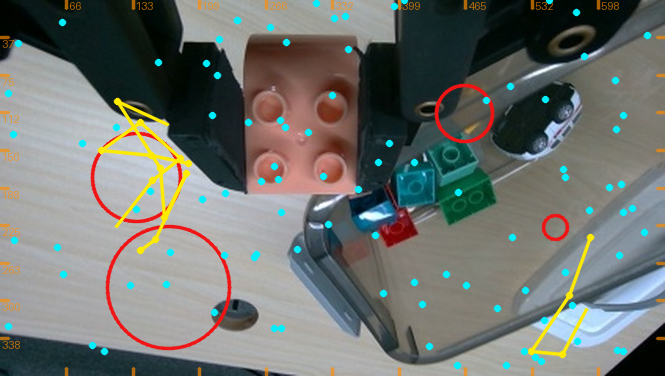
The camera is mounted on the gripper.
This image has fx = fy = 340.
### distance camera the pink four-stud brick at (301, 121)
Around 3.9 inches

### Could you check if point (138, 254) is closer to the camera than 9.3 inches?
Nope

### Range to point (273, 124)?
Around 3.7 inches

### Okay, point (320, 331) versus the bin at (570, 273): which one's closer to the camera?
The bin at (570, 273)

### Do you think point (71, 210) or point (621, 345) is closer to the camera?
Point (71, 210)

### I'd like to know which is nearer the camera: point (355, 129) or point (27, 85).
Point (355, 129)

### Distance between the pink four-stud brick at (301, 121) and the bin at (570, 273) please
Around 9.3 inches

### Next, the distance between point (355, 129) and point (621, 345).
Around 23.5 inches

